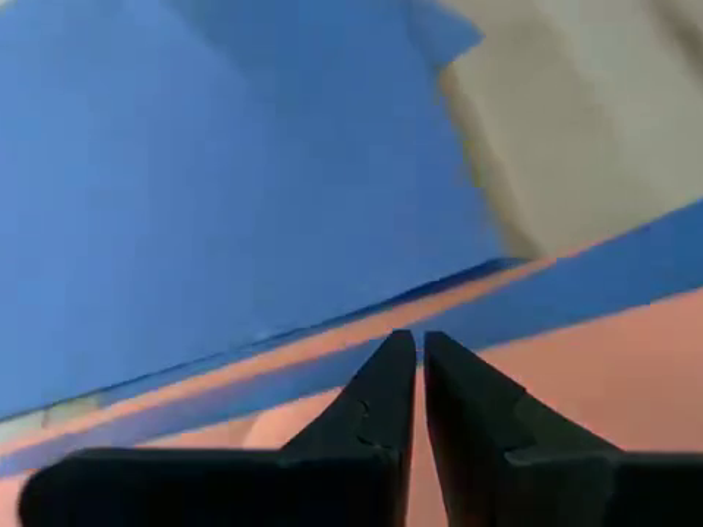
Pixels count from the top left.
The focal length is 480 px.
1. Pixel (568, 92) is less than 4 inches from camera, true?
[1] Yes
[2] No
2
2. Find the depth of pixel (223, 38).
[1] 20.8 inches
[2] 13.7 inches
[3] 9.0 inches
3
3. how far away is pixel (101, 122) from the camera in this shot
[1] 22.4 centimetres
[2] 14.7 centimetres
1
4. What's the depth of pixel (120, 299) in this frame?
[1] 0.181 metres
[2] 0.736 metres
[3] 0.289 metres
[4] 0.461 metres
1
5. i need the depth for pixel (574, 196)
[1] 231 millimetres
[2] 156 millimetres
2
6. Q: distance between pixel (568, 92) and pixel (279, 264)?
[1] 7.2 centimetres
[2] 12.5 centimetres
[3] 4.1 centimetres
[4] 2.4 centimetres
2
